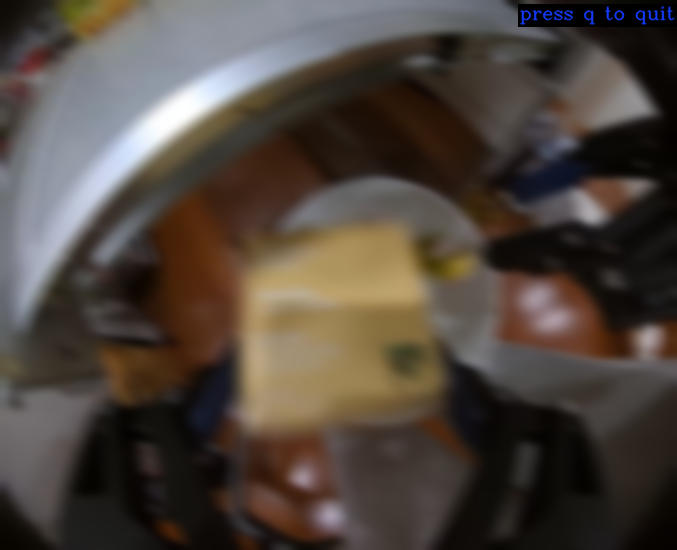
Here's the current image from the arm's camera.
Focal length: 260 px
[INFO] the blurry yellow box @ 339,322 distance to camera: 7 centimeters.
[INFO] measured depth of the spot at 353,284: 7 centimeters.
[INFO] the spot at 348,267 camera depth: 8 centimeters.
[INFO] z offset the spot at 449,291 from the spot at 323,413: 29 centimeters.
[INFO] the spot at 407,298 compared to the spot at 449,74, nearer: The spot at 407,298.
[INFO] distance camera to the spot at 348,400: 6 centimeters.
